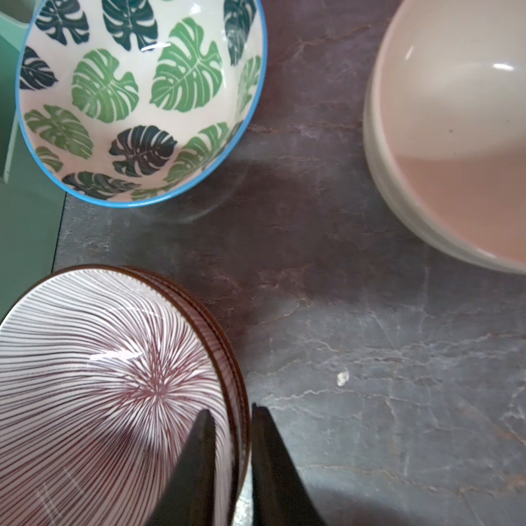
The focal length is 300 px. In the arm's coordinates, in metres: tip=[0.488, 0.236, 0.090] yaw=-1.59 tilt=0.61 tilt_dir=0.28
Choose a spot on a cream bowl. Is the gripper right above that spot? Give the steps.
Cream bowl: pixel (510, 115)
Going straight down, the gripper lands at: (229, 426)
Offset right in the picture ≈ 0.127 m
Offset up in the picture ≈ 0.120 m
Picture right, in the arm's axes = (cos(yaw), sin(yaw)) = (cos(-1.59), sin(-1.59)) = (-0.019, -1.000)
Picture up, in the arm's axes = (-sin(yaw), cos(yaw)) = (1.000, -0.019)
Move = offset right × picture right + offset up × picture up = 0.127 × (-0.019, -1.000) + 0.120 × (1.000, -0.019) = (0.118, -0.129) m
Goal = tip + move = (0.488, 0.236) + (0.118, -0.129) = (0.606, 0.107) m
Distance to move = √(0.118² + (-0.129)²) = 0.175 m
Lined up (within 0.02 m)? 0.175 ≥ 0.02, so no
